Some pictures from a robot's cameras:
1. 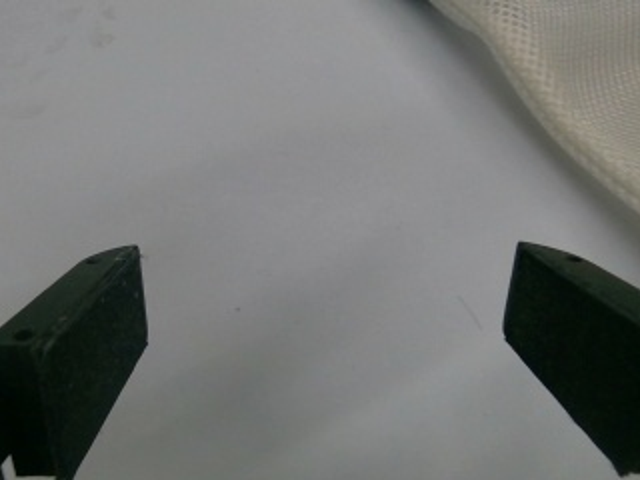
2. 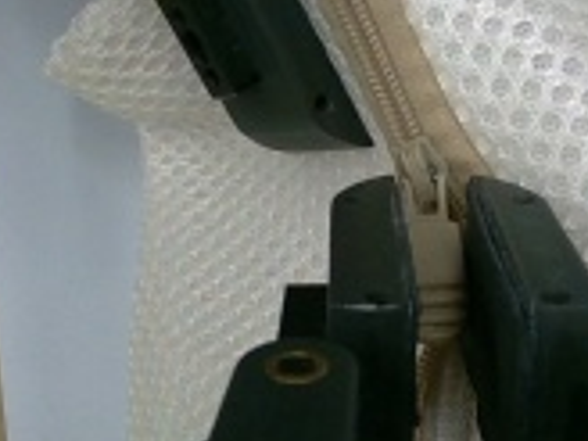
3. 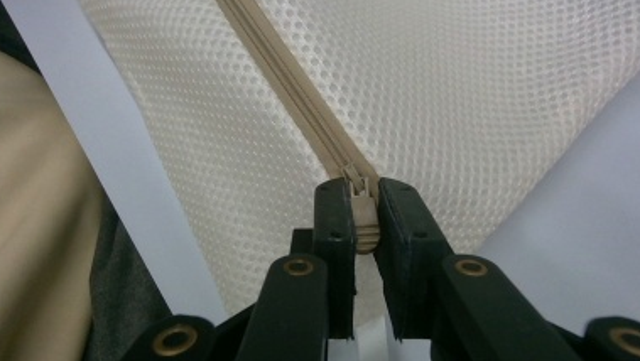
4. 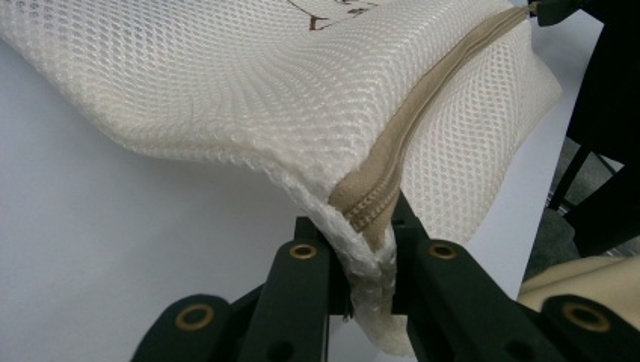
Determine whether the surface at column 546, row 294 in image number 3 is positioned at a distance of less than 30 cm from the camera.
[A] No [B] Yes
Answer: [B]
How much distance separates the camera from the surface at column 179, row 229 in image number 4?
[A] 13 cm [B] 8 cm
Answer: [A]
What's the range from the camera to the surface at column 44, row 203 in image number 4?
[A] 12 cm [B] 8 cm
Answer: [A]
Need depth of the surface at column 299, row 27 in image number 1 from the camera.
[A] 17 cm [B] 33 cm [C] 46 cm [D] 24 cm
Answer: [D]
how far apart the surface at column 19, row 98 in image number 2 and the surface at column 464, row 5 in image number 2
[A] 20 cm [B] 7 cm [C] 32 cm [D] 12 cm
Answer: [D]
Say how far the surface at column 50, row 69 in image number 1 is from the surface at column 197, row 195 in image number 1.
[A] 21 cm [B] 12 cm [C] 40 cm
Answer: [B]
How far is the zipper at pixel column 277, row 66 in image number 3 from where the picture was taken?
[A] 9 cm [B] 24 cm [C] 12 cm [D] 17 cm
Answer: [C]
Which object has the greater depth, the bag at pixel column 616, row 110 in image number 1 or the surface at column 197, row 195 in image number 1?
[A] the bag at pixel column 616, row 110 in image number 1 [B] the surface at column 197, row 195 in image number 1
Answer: [A]
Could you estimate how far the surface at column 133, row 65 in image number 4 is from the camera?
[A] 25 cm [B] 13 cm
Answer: [B]
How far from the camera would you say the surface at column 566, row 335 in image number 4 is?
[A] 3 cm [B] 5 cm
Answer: [B]
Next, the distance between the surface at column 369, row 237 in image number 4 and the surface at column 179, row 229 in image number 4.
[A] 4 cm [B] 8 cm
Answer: [B]
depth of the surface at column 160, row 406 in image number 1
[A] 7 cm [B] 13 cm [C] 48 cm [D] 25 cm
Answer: [B]
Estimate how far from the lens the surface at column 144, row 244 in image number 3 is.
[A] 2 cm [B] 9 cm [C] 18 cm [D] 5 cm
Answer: [C]
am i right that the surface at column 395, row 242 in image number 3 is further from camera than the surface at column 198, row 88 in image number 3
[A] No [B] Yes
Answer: [A]
